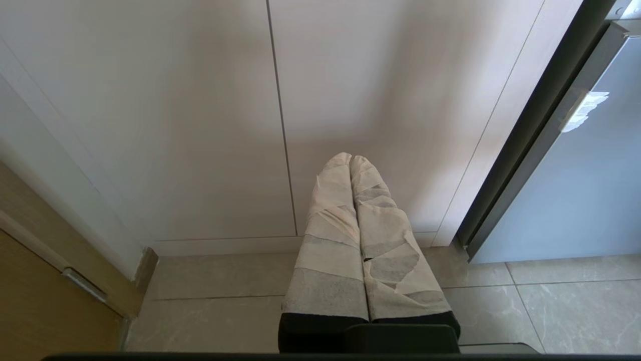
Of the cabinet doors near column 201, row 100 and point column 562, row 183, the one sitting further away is point column 562, row 183.
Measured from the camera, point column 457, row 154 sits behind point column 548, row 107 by 13 centimetres.
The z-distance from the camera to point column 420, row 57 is 62 centimetres.
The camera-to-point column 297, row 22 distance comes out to 55 centimetres.
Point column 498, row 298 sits 106 centimetres from the camera.
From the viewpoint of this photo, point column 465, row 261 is 114 centimetres away.
